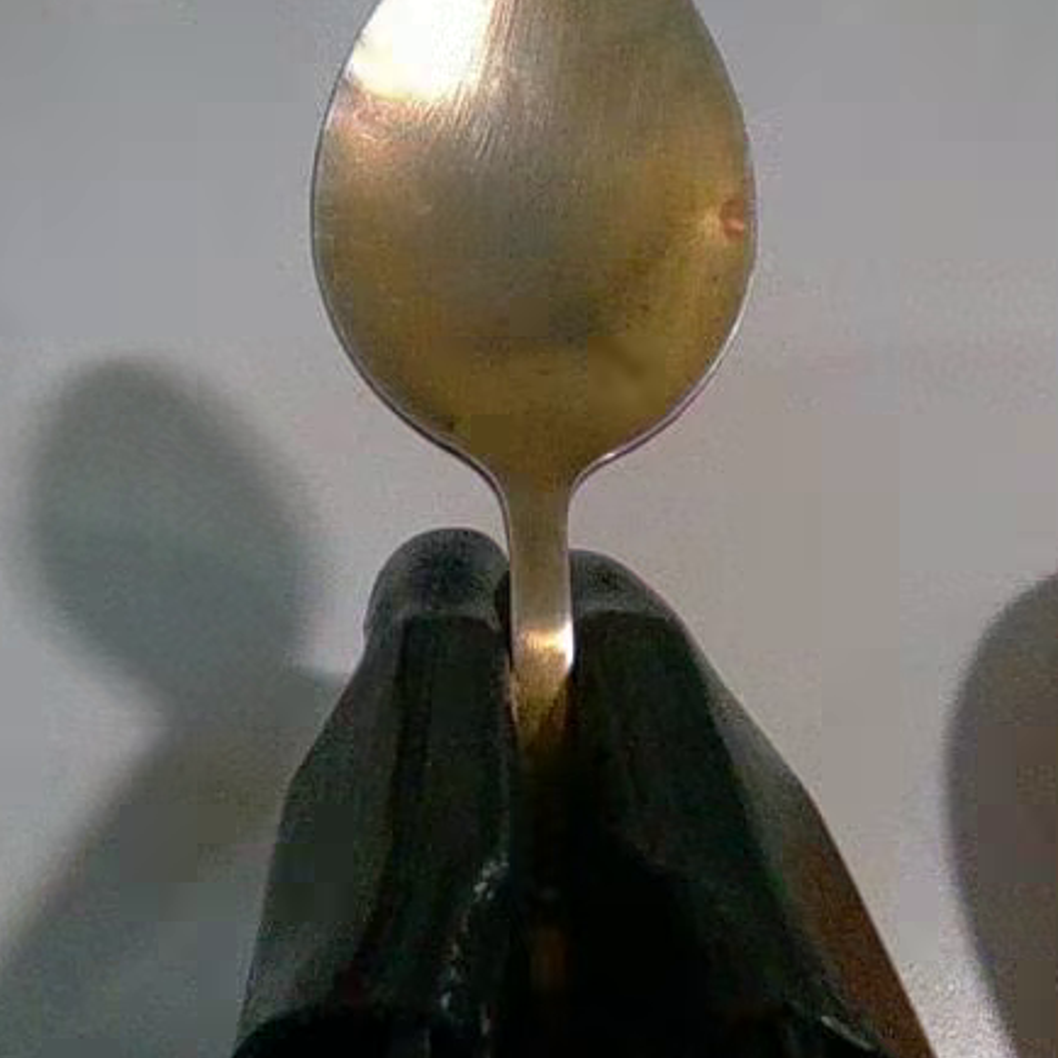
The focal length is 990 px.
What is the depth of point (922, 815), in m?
0.11
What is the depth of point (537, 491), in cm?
9.5
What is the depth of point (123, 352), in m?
0.15
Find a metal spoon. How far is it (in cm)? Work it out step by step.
Location: (532, 193)
Edge pixels: (342, 342), (727, 342)
Span in pixels = 727 - 342 = 385 px
Physical span ~ 3.9 cm
Distance from the camera = focal length * physical span / span in pixels = 990 * 3.9 / 385 = 10.0 cm
